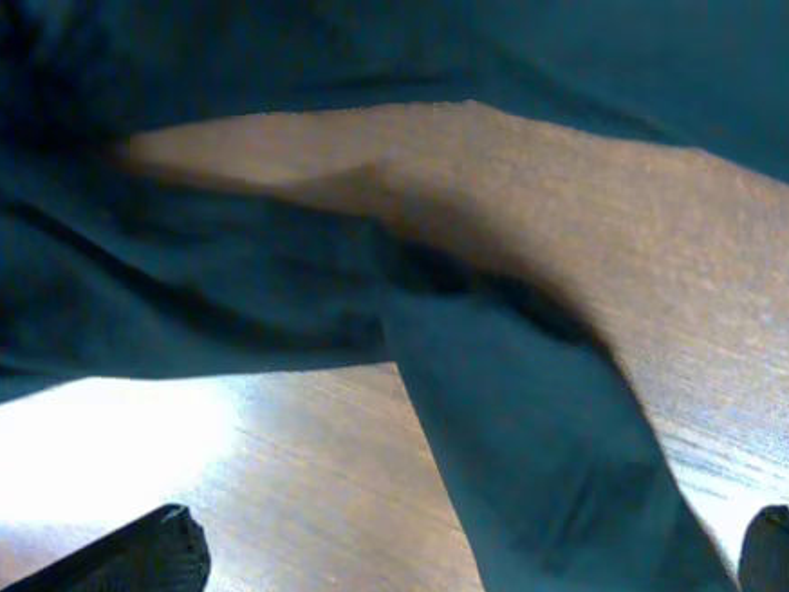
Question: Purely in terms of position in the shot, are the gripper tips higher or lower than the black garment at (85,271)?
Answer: Lower.

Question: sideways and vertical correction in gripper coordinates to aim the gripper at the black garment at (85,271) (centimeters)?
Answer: 22.7 centimeters left; 4.2 centimeters down.

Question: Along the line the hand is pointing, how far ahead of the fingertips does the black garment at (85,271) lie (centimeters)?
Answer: ~24.8 centimeters.

